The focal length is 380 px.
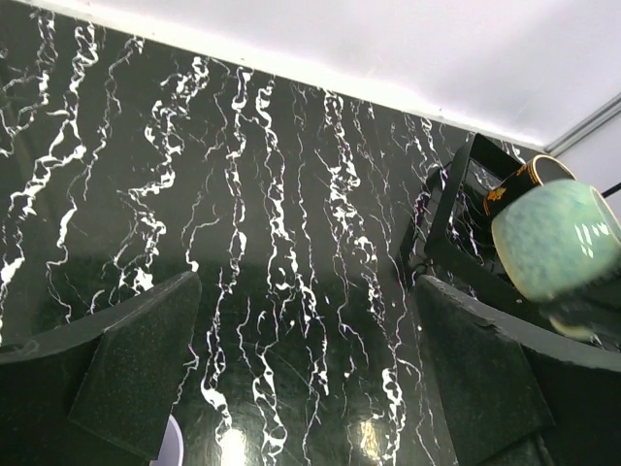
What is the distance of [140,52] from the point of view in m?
0.57

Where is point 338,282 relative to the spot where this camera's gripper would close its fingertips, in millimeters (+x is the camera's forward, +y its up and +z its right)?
(363, -42, 37)

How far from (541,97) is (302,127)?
55.4 centimetres

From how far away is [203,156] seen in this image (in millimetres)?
525

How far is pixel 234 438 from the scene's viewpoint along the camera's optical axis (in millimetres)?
378

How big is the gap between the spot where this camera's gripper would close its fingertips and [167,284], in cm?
5.2

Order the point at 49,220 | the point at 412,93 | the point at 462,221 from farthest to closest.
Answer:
1. the point at 412,93
2. the point at 462,221
3. the point at 49,220

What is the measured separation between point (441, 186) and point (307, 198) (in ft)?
0.92

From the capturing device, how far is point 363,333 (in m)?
0.49

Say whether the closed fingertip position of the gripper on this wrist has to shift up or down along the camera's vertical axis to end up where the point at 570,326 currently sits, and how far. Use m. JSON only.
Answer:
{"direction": "down", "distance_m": 0.054}

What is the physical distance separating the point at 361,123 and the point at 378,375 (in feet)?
1.44

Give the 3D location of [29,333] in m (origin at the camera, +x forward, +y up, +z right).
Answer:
(0.353, -0.092, -0.267)

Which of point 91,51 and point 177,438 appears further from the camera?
point 91,51

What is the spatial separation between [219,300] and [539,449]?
39.8 centimetres

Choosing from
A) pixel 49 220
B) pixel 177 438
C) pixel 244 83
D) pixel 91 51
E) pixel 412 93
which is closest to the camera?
pixel 177 438

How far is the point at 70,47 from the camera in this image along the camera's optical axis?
1.726ft

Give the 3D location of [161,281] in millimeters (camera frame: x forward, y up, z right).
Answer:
(423, -50, -169)

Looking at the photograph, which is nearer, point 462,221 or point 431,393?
point 431,393

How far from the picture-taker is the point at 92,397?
3.09 inches

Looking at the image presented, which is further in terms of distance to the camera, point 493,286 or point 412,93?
point 412,93

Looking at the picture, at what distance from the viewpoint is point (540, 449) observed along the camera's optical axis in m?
0.07

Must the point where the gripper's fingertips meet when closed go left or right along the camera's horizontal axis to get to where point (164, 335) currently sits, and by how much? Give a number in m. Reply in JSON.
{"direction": "left", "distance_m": 0.043}

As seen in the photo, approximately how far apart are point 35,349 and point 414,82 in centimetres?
78.4

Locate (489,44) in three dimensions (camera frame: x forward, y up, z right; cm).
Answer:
(68.1, 35.0, 32.3)

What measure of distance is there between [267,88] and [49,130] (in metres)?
0.33

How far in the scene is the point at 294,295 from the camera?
18.81 inches

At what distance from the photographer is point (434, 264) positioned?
595 mm
